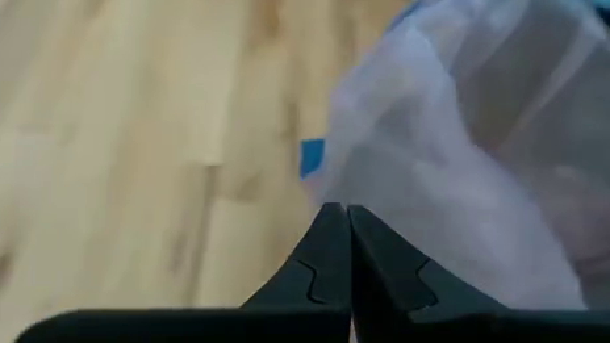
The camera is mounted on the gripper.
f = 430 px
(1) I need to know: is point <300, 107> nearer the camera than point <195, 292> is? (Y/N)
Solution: N
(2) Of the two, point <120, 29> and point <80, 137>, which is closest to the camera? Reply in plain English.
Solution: Point <80, 137> sits closer.
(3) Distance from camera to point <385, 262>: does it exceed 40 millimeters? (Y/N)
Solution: Y
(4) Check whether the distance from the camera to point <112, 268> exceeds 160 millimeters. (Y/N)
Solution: Y
